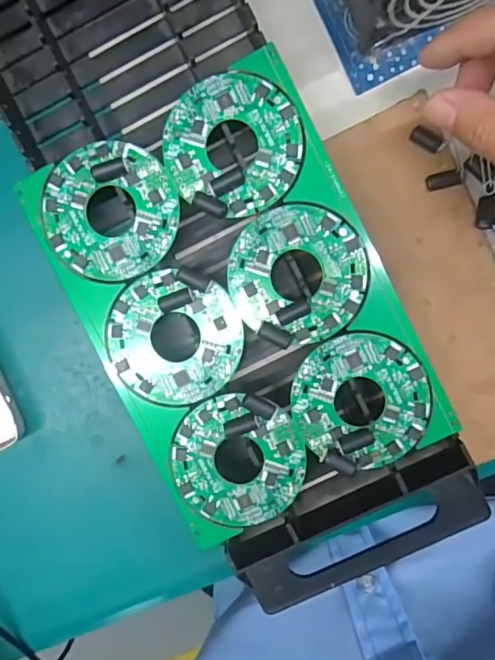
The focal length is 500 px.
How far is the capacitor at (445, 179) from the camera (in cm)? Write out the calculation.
Opposite edges: (425, 184), (460, 175)
Real size ≈ 2.0 cm
Size in the image = √((460 − 425)² + (184 − 175)²) = 36 px
Distance = focal length × real size ÷ size in the image = 500 × 2.0 ÷ 36 = 27.8 cm
